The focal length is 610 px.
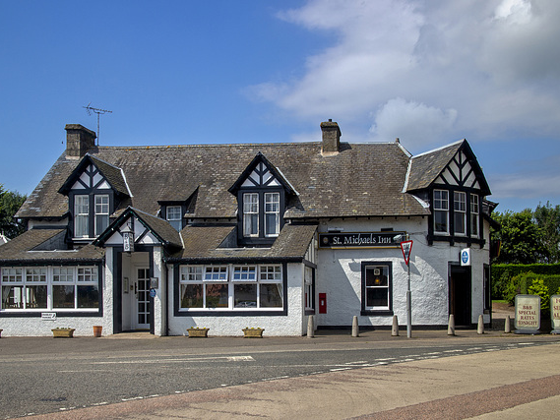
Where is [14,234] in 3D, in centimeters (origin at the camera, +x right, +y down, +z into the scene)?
(-2706, 251, 6173)

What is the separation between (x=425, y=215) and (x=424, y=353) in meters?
11.0

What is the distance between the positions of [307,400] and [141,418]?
2.76 metres

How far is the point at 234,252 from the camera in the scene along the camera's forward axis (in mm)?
25211

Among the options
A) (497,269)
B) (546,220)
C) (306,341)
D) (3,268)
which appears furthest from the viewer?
(546,220)

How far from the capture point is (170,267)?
25.3 m

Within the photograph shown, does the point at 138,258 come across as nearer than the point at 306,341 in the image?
No

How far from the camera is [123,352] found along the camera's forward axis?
1869cm

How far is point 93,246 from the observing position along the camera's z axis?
88.8 feet

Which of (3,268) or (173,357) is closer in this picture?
(173,357)

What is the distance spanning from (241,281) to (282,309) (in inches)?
80.7

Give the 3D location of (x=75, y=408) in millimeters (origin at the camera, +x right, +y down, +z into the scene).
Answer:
(-3284, 3189, 9737)

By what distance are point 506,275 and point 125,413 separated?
4412cm

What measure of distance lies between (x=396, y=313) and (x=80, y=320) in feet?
45.0

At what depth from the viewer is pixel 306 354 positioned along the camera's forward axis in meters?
16.9

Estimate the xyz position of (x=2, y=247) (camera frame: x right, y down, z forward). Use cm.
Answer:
(-1249, 168, 2728)

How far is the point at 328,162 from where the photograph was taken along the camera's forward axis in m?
31.1

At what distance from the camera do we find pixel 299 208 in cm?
2825

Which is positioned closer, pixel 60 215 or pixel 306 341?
pixel 306 341

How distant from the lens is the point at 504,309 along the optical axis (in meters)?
42.7

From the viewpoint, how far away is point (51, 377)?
42.7ft

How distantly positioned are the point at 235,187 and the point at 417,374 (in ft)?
56.0

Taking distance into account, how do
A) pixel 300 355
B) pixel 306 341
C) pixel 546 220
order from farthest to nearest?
1. pixel 546 220
2. pixel 306 341
3. pixel 300 355
